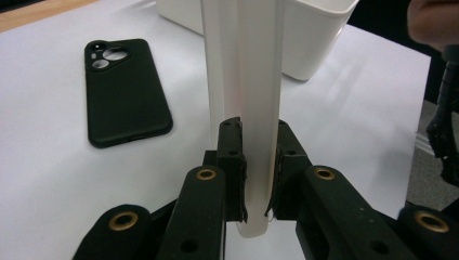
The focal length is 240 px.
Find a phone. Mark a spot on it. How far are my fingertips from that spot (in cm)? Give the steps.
Where the fingertips would meet: at (249, 145), depth ≈ 11.4 cm
Phone: at (129, 116), depth ≈ 22.9 cm
Ahead = object depth - fingertip depth = 22.9 - 11.4 = 11.5 cm
Right of the fingertips ≈ -10.7 cm
Down from the fingertips ≈ -2.1 cm
Straight-line distance = √(ahead² + right² + down²) = √(11.5² + (-10.7)² + (-2.1)²) = 15.8 cm
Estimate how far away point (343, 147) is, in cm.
24.6
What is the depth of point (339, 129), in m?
0.262
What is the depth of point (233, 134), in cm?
9.3
